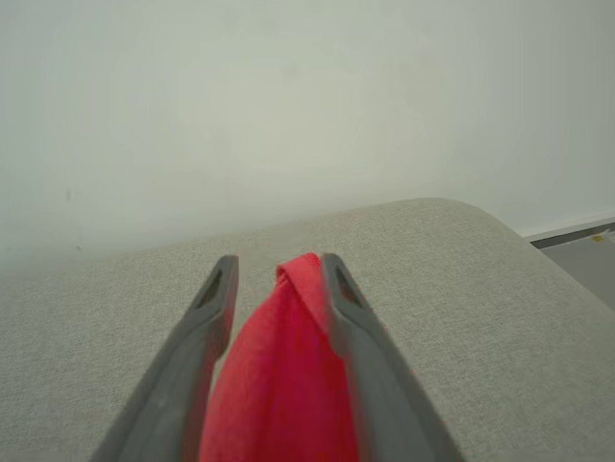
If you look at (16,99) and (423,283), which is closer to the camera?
(423,283)

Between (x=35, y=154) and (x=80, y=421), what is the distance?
37.1cm

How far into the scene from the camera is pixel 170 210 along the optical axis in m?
0.479

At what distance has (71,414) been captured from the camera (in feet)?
0.563

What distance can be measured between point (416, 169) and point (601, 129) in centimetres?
38.7

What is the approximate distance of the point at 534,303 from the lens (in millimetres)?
249

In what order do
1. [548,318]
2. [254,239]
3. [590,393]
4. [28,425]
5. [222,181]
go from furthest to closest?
[222,181] > [254,239] > [548,318] > [590,393] > [28,425]

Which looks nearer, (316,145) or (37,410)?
(37,410)

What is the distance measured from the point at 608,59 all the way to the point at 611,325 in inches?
21.15

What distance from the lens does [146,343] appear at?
0.215 meters

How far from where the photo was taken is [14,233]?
427 mm

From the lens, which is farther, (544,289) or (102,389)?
(544,289)

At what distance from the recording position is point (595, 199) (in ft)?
2.385

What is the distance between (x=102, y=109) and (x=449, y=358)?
1.489 ft

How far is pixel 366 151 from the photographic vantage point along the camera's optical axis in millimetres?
517

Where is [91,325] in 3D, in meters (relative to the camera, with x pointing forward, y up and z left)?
(0.228, -0.073, 0.169)

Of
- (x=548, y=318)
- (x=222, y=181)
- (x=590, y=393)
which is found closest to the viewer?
(x=590, y=393)

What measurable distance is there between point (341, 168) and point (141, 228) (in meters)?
0.333

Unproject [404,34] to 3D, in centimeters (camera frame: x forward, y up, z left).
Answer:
(43.4, 25.9, -12.7)

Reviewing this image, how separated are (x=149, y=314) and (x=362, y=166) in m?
0.400

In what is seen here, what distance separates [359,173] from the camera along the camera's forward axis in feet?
1.754

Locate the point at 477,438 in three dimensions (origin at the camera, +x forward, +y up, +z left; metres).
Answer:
(0.168, -0.116, -0.095)

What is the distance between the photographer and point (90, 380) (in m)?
0.191
